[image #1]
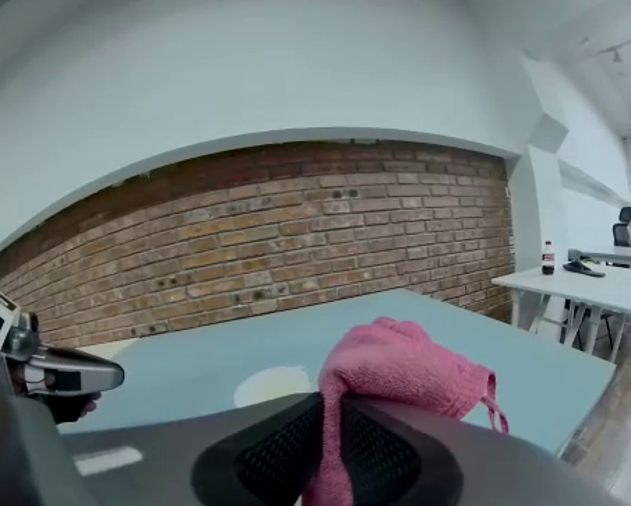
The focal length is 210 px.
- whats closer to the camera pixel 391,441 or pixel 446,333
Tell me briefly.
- Pixel 391,441 is in front.
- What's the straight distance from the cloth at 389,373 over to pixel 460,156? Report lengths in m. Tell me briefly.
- roughly 1.242 m
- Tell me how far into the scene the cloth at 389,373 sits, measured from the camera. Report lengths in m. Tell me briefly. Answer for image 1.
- Estimated at 0.086 m.
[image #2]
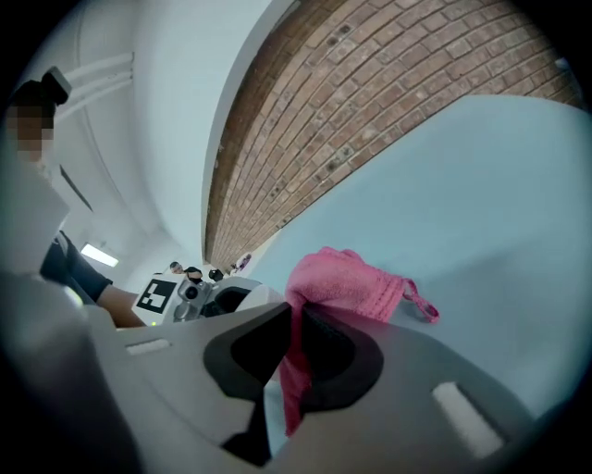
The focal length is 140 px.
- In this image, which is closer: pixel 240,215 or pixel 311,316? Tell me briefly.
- It's pixel 311,316.
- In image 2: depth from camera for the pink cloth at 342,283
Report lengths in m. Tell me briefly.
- Close to 0.098 m.
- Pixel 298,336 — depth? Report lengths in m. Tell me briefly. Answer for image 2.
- It's roughly 0.097 m from the lens.
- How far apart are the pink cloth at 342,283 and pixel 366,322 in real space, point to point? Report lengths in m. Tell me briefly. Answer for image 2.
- The distance is about 0.033 m.
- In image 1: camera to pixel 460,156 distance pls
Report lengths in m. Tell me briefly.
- Roughly 0.940 m from the viewpoint.
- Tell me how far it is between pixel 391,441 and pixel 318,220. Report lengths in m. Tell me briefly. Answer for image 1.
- About 0.820 m.
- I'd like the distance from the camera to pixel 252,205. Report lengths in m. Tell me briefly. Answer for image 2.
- That's 0.993 m.
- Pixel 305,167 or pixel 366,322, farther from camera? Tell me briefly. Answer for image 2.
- I think pixel 305,167.
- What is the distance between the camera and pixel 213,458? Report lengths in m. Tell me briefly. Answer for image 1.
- 0.039 m.
